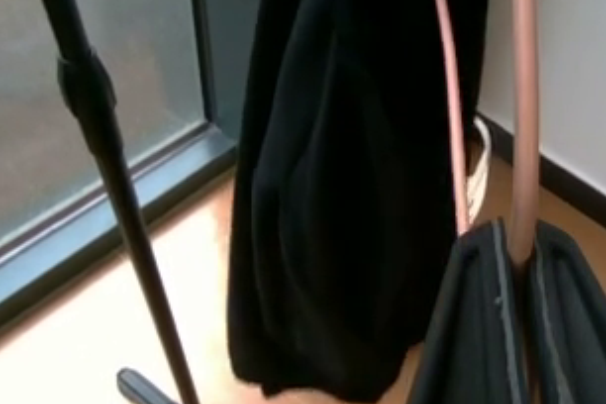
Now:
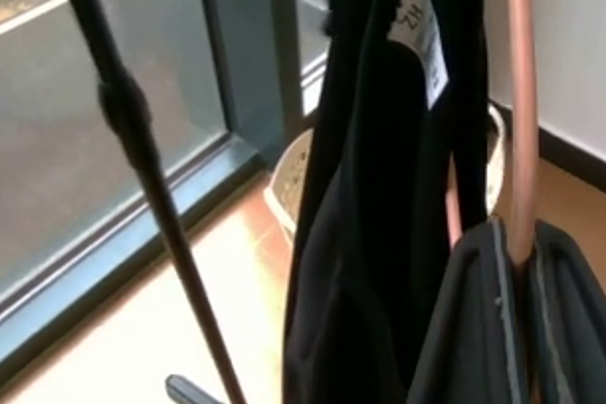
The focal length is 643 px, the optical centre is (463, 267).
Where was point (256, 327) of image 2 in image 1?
[214, 330]
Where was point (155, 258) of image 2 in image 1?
[118, 246]
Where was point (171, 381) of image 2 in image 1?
[123, 375]
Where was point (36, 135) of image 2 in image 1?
[3, 109]
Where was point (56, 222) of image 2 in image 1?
[17, 200]
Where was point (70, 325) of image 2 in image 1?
[22, 307]
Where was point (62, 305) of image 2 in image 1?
[15, 287]
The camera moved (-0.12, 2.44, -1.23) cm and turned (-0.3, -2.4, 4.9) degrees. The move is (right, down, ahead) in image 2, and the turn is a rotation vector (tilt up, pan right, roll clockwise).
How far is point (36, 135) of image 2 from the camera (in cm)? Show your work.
In image 1: (3, 109)
Lens distortion: small
Without the rotation = (3, 109) rotated by (0.3, 2.4, -4.9) degrees = (31, 148)
Disparity in y = 148 - 135 = 13 px
Pixels from centre = 148 - 267 = -119 px
Depth = (focal length × move down - pixels from centre × move ahead) / disparity = (643 × 2.44 - (-119) × (-1.23)) / 13 = (1568.92 - 146.37) / 13 = 1422.55 / 13 = 109.4 cm
